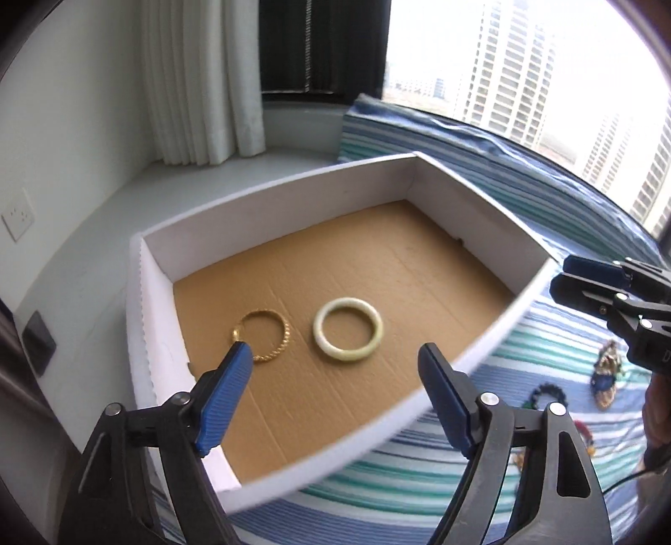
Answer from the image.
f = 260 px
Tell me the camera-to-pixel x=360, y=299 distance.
315 mm
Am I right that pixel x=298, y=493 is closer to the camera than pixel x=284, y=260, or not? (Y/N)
Y
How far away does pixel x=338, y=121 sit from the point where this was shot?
548 mm
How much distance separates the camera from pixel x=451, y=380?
81 mm
